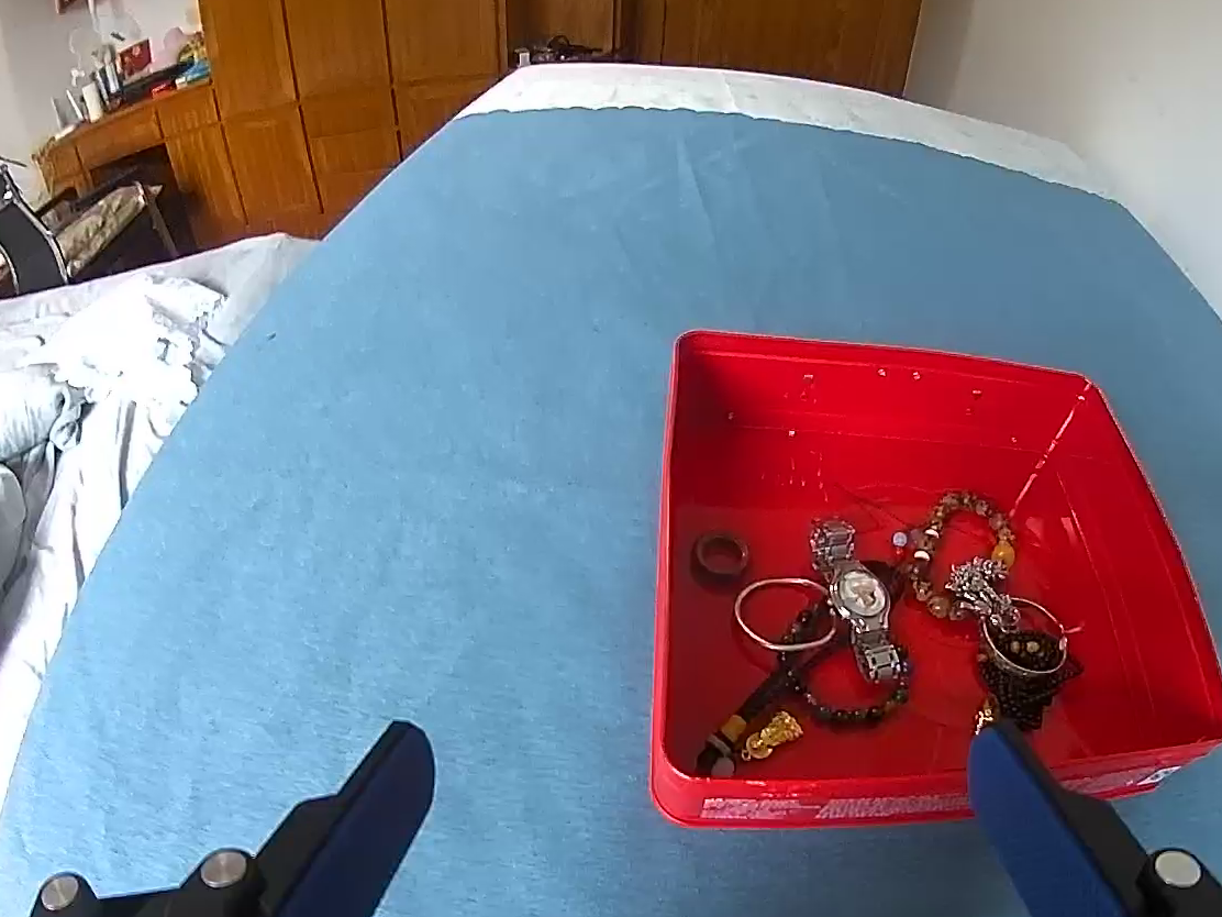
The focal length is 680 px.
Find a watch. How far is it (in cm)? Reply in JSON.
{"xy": [859, 596], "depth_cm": 30.4}
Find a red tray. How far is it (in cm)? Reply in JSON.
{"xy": [780, 432], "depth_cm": 38.9}
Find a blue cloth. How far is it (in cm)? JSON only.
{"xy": [401, 507], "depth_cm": 33.8}
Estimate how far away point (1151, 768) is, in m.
0.23
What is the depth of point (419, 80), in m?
1.59
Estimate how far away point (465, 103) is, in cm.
167.7
